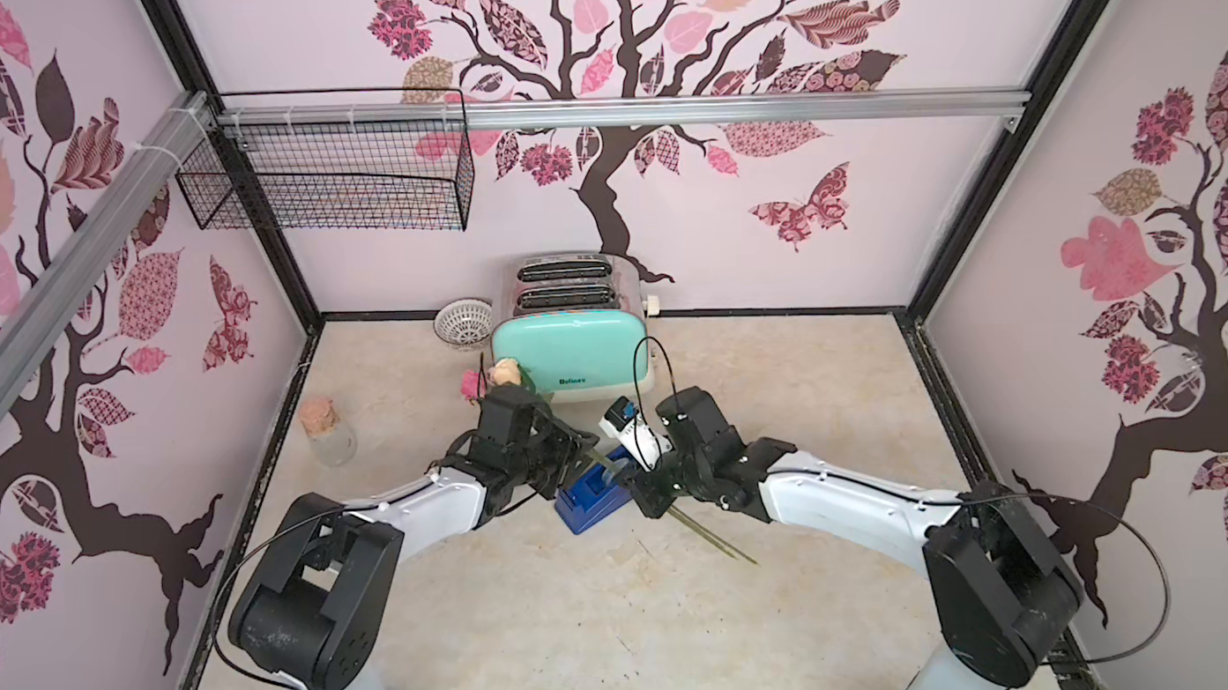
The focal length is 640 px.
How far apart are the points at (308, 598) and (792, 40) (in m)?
0.904
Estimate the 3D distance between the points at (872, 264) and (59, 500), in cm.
127.6
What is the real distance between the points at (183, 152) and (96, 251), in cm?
22.1
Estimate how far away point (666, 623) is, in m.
0.867
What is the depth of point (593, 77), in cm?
93.2
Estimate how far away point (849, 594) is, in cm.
89.0
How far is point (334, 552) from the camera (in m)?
0.522
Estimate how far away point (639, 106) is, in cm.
94.3
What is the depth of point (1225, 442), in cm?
67.2
